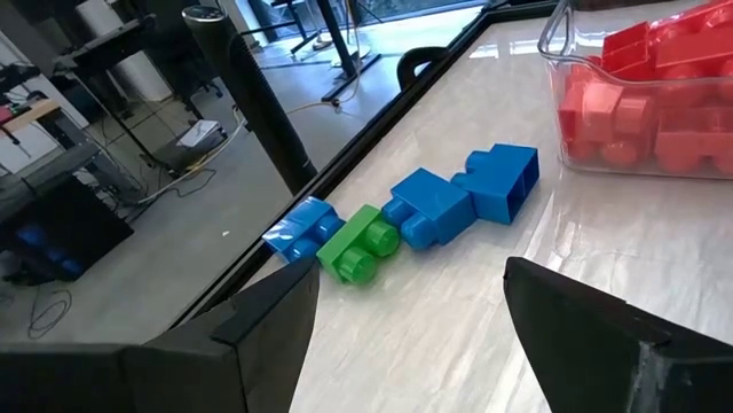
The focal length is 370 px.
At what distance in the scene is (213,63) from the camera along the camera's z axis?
123.5 centimetres

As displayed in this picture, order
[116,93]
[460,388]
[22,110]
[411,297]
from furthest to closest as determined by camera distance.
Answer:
[116,93] → [22,110] → [411,297] → [460,388]

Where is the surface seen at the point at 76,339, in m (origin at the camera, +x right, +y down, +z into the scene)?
(-1.467, 0.646, 1.833)

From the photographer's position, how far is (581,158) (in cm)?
30.9

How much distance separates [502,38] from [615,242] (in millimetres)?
423

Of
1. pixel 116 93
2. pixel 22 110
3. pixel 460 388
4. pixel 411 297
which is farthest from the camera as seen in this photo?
pixel 116 93

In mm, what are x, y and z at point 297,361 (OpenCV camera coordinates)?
(-17, 36, 88)

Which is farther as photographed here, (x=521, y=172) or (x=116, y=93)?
(x=116, y=93)

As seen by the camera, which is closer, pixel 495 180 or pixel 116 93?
pixel 495 180

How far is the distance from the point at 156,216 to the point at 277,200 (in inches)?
40.31

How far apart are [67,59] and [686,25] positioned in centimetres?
320.5

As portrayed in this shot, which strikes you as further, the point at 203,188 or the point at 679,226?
the point at 203,188

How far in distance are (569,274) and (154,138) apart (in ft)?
12.315

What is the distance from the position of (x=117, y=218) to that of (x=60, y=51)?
49.43 inches

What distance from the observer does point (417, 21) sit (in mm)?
3461

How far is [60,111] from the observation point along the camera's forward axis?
2.268 metres

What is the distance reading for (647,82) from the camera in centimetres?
24.3

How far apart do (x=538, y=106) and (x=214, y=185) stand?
97.15 inches

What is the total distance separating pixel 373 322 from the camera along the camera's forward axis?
284 millimetres

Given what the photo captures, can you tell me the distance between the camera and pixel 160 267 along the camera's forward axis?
2.033 metres

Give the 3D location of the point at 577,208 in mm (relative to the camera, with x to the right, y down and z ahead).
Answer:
(165, -1, 292)

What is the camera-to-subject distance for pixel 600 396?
0.066 m

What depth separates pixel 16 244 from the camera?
205.9cm
